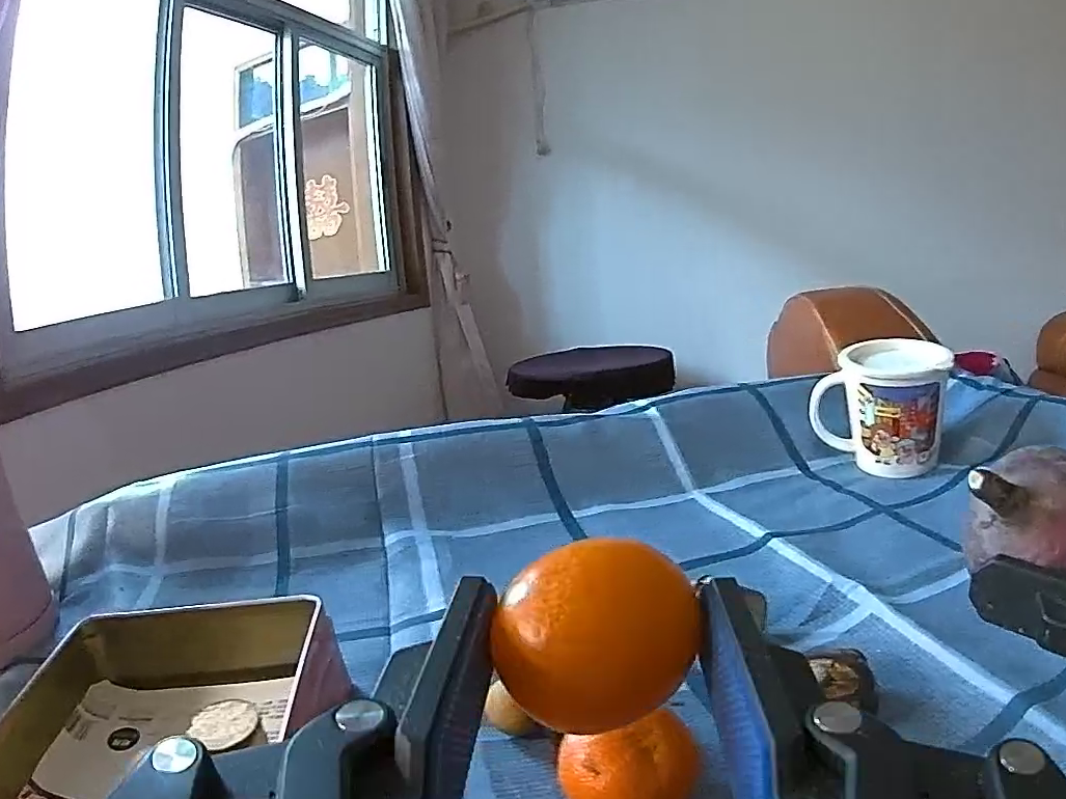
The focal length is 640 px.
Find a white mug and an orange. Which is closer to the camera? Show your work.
White mug: at (894, 382), depth ≈ 44.7 cm
Orange: at (594, 639), depth ≈ 10.0 cm
Compare the depths: 10.0 < 44.7
Answer: orange
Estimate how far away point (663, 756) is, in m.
0.183
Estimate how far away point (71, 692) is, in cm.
21.6
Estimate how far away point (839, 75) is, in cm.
216.9
